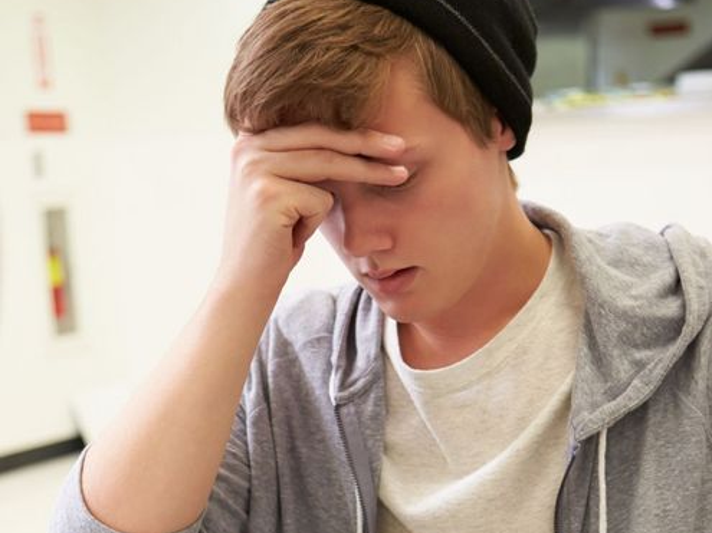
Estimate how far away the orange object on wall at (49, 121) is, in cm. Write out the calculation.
Endpoints: (26, 121), (68, 121)
Real size ~ 18.9 cm
Apparent size = 68 - 26 = 42 px
Focal length ~ 930 px
Distance = focal length * real size / apparent size = 930 * 18.9 / 42 = 418.5 cm
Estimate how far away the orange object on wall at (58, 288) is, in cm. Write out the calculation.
Endpoints: (54, 247), (62, 319)
Real size ~ 33.4 cm
Apparent size = sqrt((62 - 54)**2 + (319 - 247)**2) = 72 px
Distance = focal length * real size / apparent size = 930 * 33.4 / 72 = 431.4 cm
